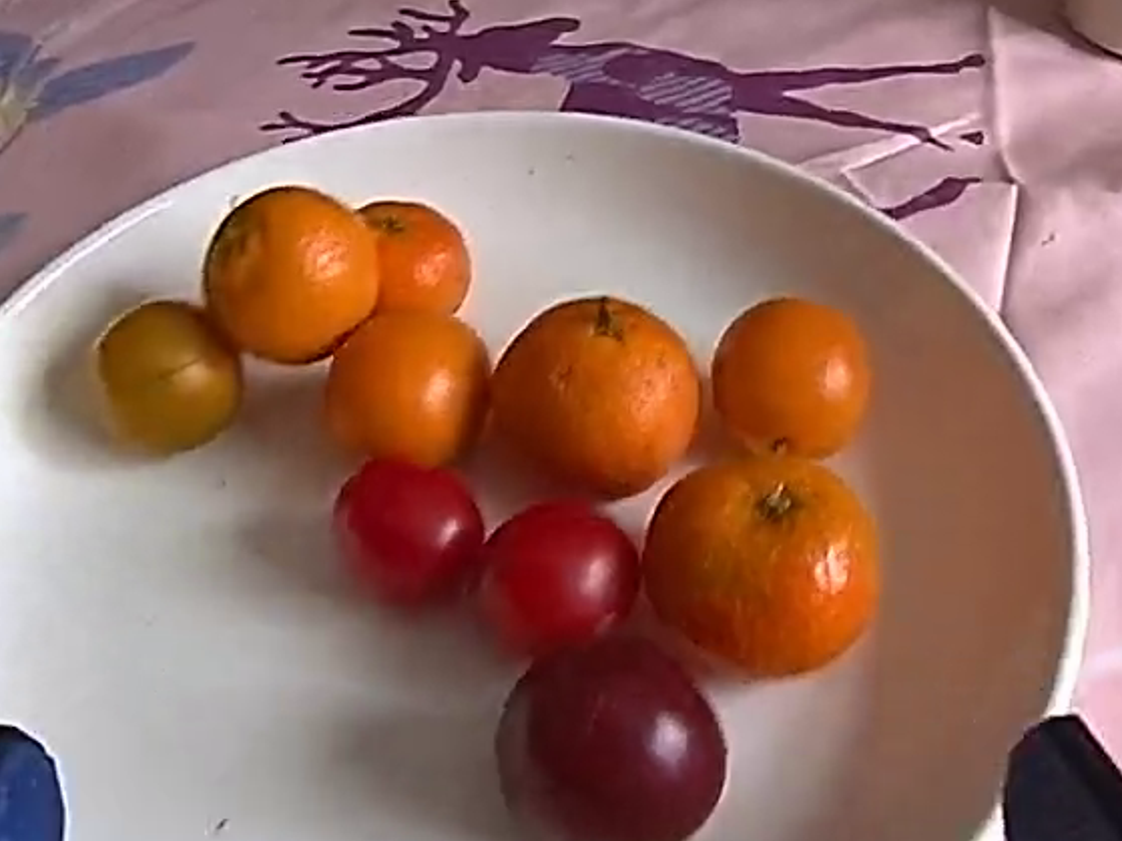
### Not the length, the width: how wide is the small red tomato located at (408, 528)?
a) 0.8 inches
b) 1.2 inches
b

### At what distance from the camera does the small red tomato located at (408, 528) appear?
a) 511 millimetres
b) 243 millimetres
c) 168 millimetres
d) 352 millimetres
b

